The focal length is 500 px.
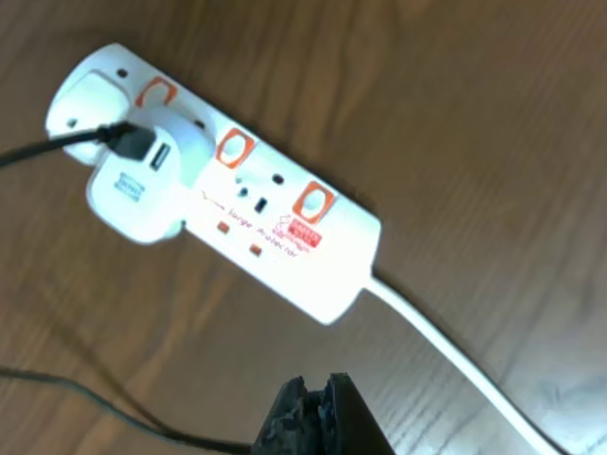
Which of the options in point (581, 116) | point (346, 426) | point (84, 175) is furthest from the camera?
point (84, 175)

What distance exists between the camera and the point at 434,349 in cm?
29.4

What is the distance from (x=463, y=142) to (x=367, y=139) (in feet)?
0.183

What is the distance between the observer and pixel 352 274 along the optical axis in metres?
0.274

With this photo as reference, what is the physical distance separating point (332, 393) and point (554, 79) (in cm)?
26.9

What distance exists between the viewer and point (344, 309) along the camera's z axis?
0.917 ft

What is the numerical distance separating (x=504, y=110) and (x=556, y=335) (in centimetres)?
13.5

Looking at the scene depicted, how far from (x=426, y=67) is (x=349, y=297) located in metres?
0.142

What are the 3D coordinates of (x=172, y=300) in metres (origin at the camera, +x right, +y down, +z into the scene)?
(-0.084, 0.047, 0.315)

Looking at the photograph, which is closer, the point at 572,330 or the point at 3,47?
the point at 572,330

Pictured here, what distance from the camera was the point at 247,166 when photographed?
282 mm

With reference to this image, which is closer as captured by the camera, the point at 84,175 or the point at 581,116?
the point at 581,116

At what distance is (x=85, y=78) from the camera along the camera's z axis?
28.9cm

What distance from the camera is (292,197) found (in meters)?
0.279

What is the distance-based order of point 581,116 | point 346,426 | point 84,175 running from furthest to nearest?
1. point 84,175
2. point 581,116
3. point 346,426

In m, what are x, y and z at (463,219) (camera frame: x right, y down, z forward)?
(0.094, -0.004, 0.291)

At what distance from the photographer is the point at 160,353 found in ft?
1.039

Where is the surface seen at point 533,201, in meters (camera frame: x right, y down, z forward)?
(0.133, -0.015, 0.286)

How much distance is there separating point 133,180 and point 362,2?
6.72 inches

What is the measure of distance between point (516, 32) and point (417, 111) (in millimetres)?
71

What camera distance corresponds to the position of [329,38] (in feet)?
0.986

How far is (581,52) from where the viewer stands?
28.2 cm

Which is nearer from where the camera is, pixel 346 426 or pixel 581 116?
pixel 346 426
